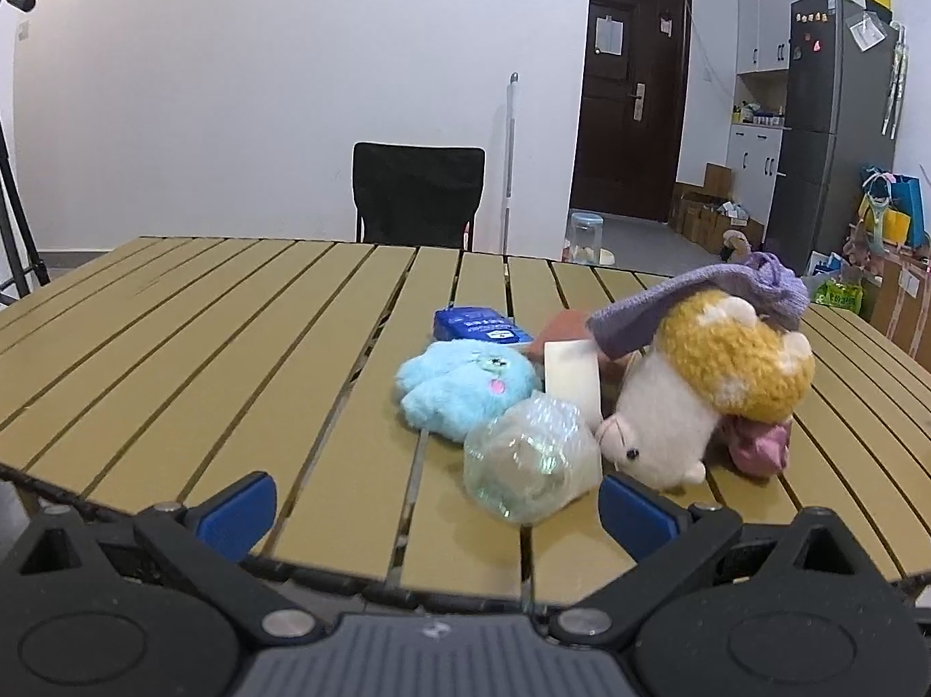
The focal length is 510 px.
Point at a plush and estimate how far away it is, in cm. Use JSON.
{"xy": [462, 384], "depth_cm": 29.4}
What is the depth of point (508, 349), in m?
0.330
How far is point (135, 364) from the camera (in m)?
0.354
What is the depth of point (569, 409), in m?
0.241
